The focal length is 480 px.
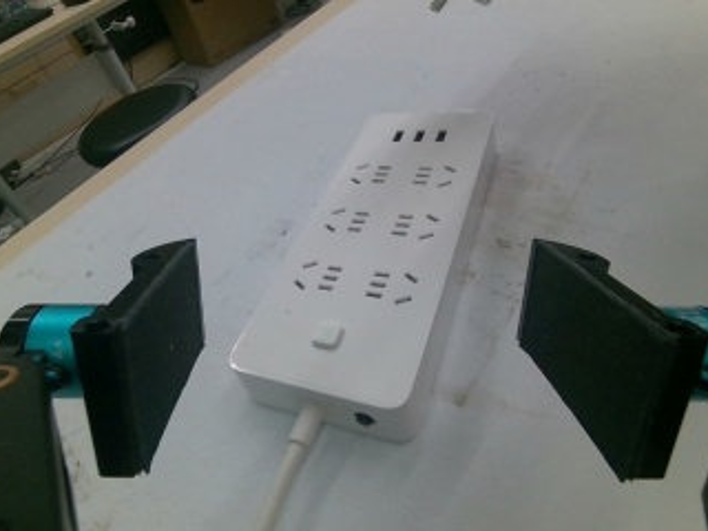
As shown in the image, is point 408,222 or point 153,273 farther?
point 408,222

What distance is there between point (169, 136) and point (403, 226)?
1.145 feet

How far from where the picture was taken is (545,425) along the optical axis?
0.200 m

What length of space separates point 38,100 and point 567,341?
1.980 metres

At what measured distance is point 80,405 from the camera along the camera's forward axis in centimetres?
25.6

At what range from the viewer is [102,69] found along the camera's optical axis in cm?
172.6

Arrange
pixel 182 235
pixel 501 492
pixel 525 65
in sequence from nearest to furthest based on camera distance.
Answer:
pixel 501 492 < pixel 182 235 < pixel 525 65

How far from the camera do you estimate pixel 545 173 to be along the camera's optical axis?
306 millimetres

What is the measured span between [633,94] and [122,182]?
0.412m

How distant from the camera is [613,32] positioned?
412mm

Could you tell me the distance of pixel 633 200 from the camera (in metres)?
0.276

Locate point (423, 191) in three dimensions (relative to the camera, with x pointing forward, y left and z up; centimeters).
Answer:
(27.2, -3.8, 4.1)

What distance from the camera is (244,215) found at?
34.4cm

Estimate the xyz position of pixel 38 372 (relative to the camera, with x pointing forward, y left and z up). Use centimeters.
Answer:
(6.3, 4.4, -1.5)

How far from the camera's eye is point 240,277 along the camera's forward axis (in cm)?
29.9

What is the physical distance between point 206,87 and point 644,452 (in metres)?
2.498

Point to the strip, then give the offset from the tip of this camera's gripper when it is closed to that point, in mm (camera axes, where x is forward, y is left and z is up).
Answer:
[381, 288], offset (115, -11, -3)

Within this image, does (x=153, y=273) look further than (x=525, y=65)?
No
